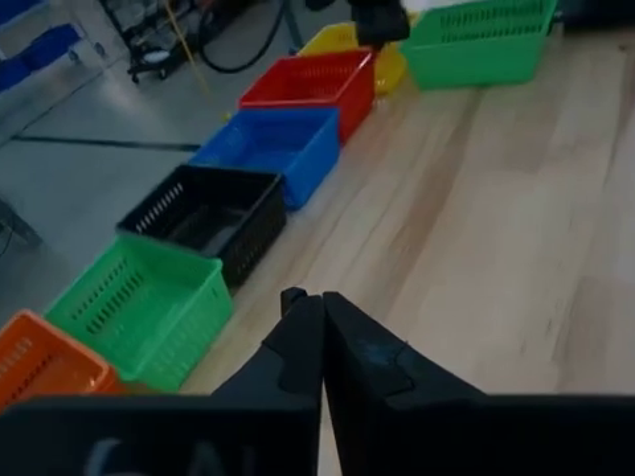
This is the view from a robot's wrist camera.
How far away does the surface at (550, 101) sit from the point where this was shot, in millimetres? 463 mm
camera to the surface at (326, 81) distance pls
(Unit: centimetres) 60 cm
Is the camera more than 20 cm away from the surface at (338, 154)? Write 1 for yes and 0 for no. 1
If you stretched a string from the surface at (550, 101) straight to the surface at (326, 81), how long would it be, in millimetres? 279 mm
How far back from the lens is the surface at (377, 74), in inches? 23 in
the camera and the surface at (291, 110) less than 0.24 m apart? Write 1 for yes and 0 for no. 0
